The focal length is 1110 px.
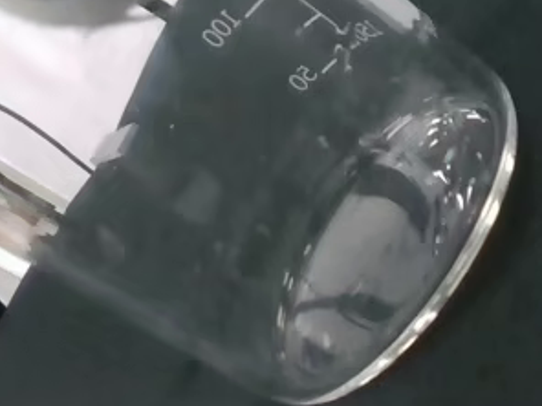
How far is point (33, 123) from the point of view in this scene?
14.6 centimetres

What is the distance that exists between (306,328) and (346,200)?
0.020 meters

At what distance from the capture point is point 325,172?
0.525ft

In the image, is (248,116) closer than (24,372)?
Yes

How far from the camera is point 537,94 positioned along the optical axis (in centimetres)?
17.1

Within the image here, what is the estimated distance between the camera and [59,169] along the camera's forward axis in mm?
149

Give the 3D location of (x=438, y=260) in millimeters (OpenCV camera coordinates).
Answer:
(24, 8, 158)

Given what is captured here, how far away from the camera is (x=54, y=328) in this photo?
0.355 meters

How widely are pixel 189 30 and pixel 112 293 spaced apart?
4.0cm

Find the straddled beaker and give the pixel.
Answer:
[319, 227]

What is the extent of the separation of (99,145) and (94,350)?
161 mm

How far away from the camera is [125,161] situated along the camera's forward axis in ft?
0.496

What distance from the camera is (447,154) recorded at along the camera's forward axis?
16.3cm

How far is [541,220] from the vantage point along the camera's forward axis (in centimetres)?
14.9

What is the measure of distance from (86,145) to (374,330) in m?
0.049

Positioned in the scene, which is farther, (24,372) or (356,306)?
(24,372)

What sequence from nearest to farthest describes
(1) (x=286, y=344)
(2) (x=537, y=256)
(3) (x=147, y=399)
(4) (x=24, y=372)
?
(2) (x=537, y=256)
(1) (x=286, y=344)
(3) (x=147, y=399)
(4) (x=24, y=372)

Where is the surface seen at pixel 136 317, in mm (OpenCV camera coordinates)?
(-20, 17, 167)
